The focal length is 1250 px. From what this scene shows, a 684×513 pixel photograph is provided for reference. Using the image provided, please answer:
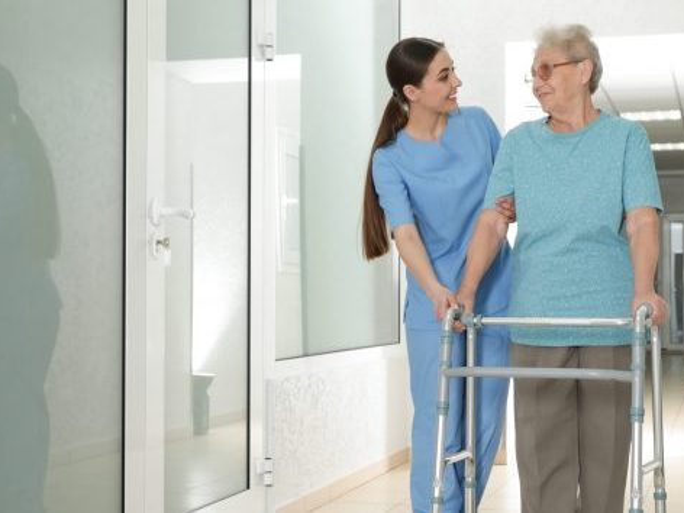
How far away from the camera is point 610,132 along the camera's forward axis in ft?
8.27

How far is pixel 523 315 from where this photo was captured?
2.62 metres

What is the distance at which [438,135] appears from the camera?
3.03 metres

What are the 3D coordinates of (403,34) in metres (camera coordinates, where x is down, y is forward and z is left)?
(-1.02, 5.70, -0.28)

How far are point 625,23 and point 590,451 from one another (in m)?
3.12

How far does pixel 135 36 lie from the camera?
3203mm

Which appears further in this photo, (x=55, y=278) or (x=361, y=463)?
(x=361, y=463)

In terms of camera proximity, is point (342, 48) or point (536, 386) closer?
point (536, 386)

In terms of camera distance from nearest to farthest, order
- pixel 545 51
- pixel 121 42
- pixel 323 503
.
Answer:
pixel 545 51 < pixel 121 42 < pixel 323 503

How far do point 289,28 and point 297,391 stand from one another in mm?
1274

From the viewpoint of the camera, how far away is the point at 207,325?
3705mm

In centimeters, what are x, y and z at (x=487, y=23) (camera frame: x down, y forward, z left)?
(-104, 556, -65)

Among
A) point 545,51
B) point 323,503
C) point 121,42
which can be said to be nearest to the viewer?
point 545,51

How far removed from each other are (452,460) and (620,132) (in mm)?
777

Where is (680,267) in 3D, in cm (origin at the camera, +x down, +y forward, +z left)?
(17, 1885, -516)

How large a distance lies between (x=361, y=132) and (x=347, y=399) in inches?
44.3

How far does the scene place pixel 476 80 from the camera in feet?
18.2

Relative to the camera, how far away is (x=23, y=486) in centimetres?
277

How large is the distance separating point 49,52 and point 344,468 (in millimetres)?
2499

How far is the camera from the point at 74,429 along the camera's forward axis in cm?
298

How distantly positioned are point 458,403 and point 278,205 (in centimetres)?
154

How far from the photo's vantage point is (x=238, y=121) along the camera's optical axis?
3924mm

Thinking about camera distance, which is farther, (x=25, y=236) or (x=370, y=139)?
(x=370, y=139)
